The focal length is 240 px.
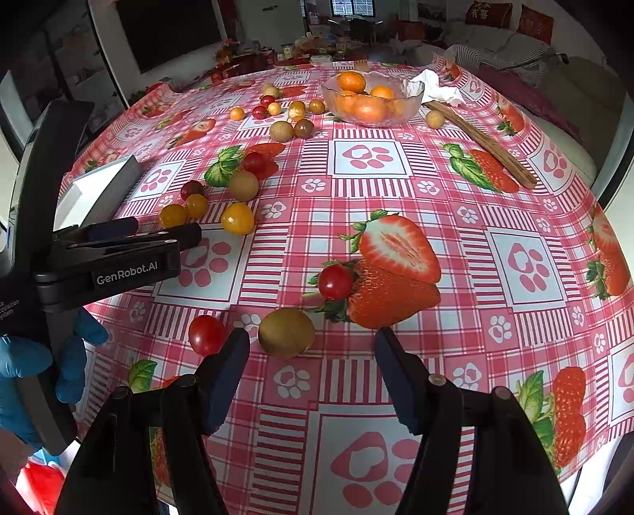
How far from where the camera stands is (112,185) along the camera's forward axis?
21.5cm

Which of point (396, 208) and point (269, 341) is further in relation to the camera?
point (396, 208)

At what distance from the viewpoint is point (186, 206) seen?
18.3 cm

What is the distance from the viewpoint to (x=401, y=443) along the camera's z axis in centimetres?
9.3

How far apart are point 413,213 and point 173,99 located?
73.9 centimetres

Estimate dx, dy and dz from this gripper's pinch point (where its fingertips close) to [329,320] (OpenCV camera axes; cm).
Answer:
(0.9, -0.9, 0.5)

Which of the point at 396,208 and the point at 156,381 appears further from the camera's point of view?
the point at 396,208

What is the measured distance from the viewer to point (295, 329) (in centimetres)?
11.4

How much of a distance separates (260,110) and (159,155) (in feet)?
0.552

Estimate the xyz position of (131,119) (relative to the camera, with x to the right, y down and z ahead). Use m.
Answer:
(-0.451, -0.382, 0.399)

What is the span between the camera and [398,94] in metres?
0.252

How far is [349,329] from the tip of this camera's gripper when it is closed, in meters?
0.021

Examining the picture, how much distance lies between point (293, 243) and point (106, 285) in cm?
11.9

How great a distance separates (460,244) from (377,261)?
6.6 centimetres

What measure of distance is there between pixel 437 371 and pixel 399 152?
0.199 metres

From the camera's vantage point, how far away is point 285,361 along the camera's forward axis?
12.5 cm

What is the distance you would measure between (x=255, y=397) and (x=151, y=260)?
0.298 feet

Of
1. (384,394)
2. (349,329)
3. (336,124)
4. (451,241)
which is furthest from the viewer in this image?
(336,124)

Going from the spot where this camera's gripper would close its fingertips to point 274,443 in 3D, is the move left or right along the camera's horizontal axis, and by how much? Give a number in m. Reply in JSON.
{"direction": "left", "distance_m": 0.019}

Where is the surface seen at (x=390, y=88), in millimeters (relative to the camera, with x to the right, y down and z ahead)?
(111, -251, 252)

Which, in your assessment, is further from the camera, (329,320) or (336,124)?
(336,124)

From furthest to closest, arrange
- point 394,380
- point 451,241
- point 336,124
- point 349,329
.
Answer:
1. point 336,124
2. point 451,241
3. point 349,329
4. point 394,380

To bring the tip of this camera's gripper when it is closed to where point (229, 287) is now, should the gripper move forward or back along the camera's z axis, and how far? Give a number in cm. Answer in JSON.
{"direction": "forward", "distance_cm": 2.4}

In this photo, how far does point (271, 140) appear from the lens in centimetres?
24.9

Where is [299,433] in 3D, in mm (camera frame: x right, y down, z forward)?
(-5, 82, 103)

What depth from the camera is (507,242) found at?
0.145 meters

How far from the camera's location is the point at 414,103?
0.201 metres
